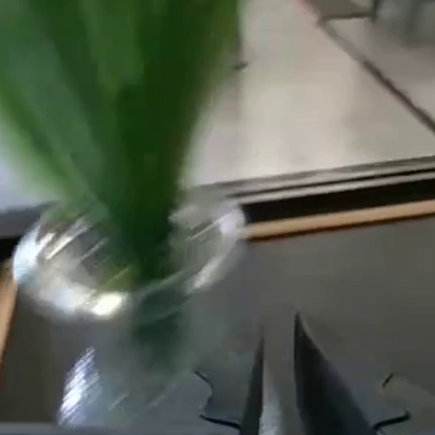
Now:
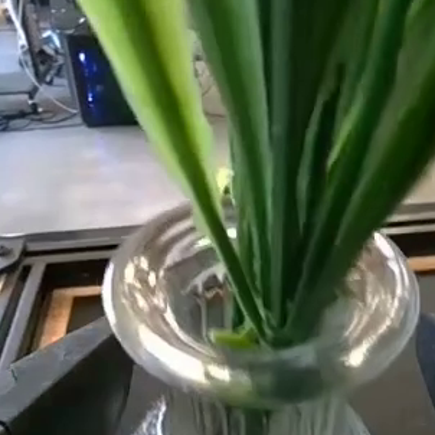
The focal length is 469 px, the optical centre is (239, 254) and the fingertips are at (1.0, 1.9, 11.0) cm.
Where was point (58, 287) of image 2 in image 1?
[8, 256]
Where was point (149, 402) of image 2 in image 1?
[84, 350]
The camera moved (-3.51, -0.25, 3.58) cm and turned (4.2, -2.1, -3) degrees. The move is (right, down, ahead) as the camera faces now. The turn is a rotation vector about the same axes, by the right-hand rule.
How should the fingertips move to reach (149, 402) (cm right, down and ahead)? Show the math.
Same point in image 1: (84, 350)
Lens distortion: small
Corrected for the turn = (84, 350) rotated by (-4.2, 2.1, 3) degrees = (95, 377)
Shift in x = 95 - 149 = -54 px
Pixels from centre = 95 - 239 = -144 px
Depth = (focal length * move right - pixels from centre * move ahead) / shift = (469 * (-3.51) - (-144) * 3.58) / (-54) = (-1646.19 - (-515.52)) / (-54) = -1130.67 / (-54) = 20.9 cm
Right of the camera = (x - centre x) * depth / focal length = (149 - 239) * 20.9 / 469 = -4.0 cm
Down from the camera = (y - centre y) * depth / focal length = (402 - 254) * 20.9 / 469 = 6.6 cm
From the fingertips = (right, down, depth) - fingertips = (-4.0, 6.6, 20.9) - (1.0, 1.9, 11.0) = (-5.0, 4.7, 9.9) cm
Between the fingers? no
